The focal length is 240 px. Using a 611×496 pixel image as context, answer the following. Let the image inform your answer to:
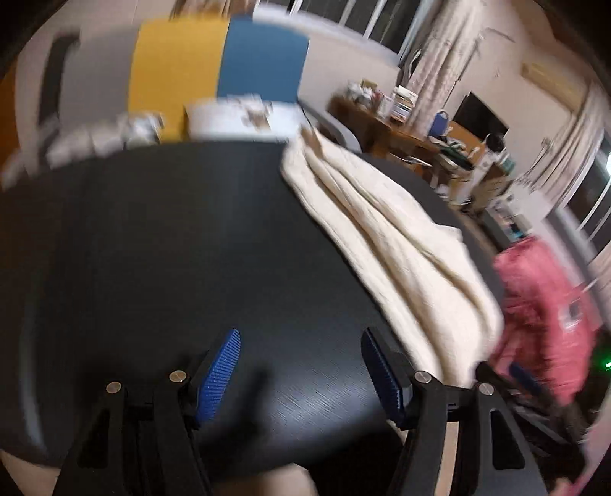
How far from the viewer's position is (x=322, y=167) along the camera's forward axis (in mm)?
396

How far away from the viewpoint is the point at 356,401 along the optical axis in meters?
0.20

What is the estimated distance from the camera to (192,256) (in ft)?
0.80

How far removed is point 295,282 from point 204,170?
9.86 inches

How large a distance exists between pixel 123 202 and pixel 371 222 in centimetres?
35.8

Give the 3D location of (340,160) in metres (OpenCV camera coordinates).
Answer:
(0.075, -0.195, 0.403)

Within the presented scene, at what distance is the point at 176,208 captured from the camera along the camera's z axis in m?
0.28

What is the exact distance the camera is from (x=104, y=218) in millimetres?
229

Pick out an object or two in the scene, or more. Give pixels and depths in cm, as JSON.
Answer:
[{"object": "sweater", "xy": [393, 244], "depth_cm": 30.4}, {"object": "bare black table", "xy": [153, 260], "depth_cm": 22.3}]

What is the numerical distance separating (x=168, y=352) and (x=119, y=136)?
29.59 inches

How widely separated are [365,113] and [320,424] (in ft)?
4.47

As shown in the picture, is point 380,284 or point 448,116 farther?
point 448,116

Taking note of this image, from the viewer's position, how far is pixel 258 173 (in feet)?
1.25

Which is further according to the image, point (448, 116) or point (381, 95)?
point (448, 116)

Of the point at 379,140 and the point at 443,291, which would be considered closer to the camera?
the point at 443,291

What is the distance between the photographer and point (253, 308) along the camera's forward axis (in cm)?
23.0

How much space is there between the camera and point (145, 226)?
9.67 inches

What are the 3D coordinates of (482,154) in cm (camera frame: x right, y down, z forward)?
(160.5, -98.5, 144.3)
